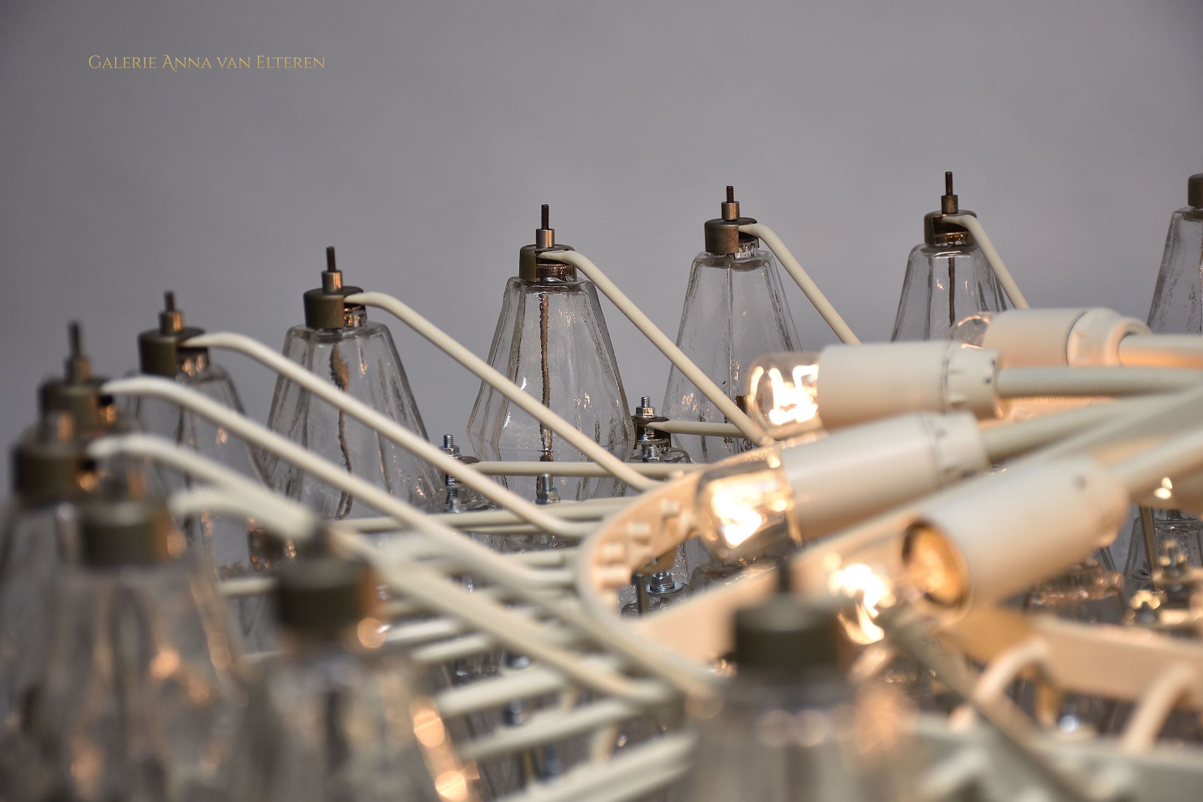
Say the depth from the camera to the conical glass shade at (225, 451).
~0.779 m

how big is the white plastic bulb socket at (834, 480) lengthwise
~0.092 m

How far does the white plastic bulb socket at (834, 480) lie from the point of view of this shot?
~0.636 m

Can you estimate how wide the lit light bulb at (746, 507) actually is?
~0.041 m

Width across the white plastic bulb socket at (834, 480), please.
~0.028 m

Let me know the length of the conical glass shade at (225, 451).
~0.114 m

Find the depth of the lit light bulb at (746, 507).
~0.686 m

